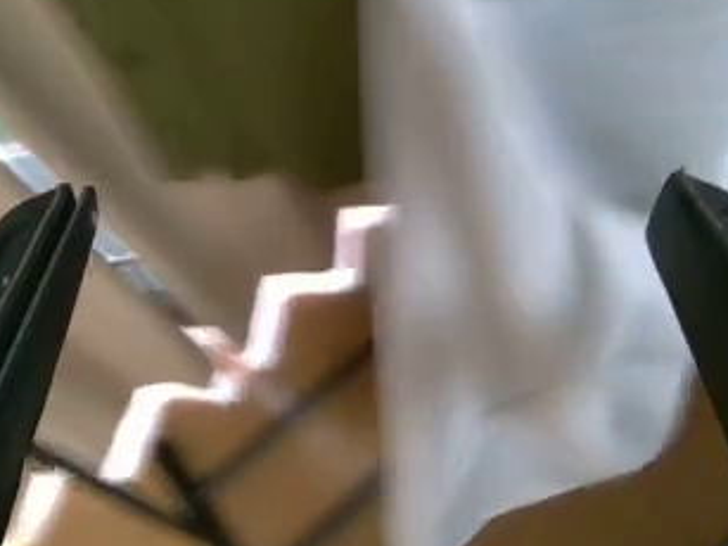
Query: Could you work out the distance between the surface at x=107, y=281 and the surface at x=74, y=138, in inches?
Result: 8
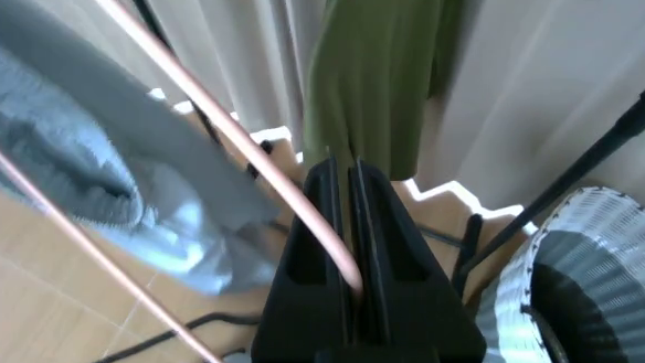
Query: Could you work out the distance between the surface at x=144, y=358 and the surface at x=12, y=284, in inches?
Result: 21
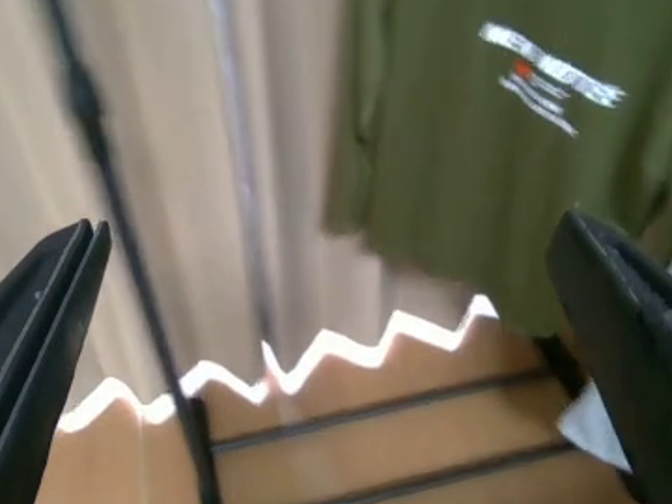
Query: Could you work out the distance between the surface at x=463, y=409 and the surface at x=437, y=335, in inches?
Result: 7
